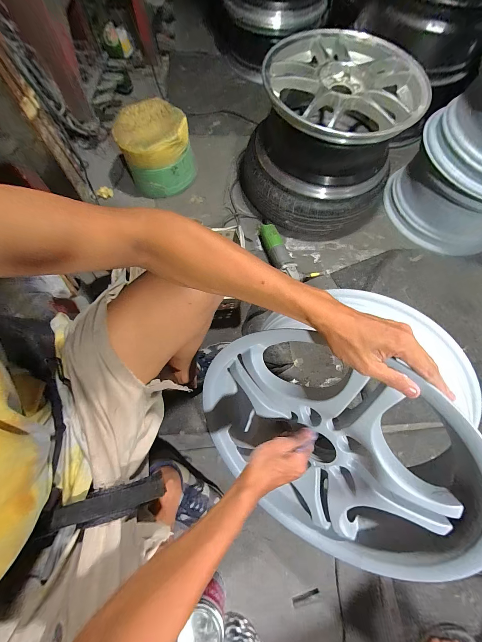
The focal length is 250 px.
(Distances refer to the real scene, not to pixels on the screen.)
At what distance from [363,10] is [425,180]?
0.691 metres

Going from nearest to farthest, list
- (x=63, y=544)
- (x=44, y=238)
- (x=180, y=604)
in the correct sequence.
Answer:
(x=44, y=238), (x=180, y=604), (x=63, y=544)

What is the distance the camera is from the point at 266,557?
61.1 cm

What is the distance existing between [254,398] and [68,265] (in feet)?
1.129

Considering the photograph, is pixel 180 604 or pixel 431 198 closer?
pixel 180 604

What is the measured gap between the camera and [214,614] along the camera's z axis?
1.580ft

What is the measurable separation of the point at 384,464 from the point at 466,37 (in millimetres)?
1351

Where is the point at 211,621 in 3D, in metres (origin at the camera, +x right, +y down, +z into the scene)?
(-0.054, 0.559, 0.473)

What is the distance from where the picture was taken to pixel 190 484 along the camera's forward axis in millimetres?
594

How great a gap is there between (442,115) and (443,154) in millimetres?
113

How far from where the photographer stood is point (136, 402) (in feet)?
1.383

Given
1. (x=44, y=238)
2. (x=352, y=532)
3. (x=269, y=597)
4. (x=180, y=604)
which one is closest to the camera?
(x=44, y=238)

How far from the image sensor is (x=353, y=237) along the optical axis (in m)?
0.942

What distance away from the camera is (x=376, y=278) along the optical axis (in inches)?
35.02

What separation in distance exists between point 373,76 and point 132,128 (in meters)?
0.791

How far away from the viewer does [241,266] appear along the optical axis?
0.919ft

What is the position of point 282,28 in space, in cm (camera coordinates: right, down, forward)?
(18.8, -131.2, 114.1)

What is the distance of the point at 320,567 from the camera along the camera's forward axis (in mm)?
602

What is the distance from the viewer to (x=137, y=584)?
11.09 inches

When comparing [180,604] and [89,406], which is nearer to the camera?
[180,604]

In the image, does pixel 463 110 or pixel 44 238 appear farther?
pixel 463 110

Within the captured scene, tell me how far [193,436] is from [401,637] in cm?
63.2

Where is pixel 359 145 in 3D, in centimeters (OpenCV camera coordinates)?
(32.5, -48.1, 69.7)
